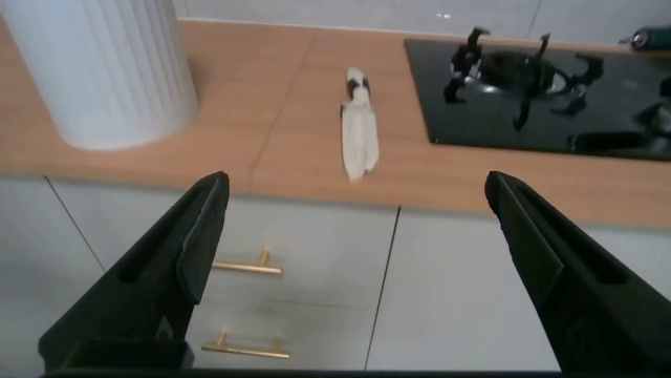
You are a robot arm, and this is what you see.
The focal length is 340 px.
Work out how far the knife at [359, 129] is from the camera's viewpoint.
(A) 664 mm
(B) 409 mm
B
What's the camera's distance to the holder at [103, 66]?
(A) 480 mm
(B) 322 mm
B
How far is pixel [80, 252] from me, looking through this camera?
(A) 474 mm
(B) 975 mm
A
Can you tell how far pixel [590, 187] is from the camera?
(A) 180 mm
(B) 746 mm
(C) 366 mm
(D) 1521 mm
C
How far from the camera would you say pixel [90, 137] is?
(A) 712 mm
(B) 1412 mm
(C) 359 mm
C
What's the camera depth reading for pixel [225, 312]?
(A) 1166 mm
(B) 566 mm
(C) 275 mm
B
Is pixel [664, 212] in excess of 200 mm from the lens?
(A) Yes
(B) No
A
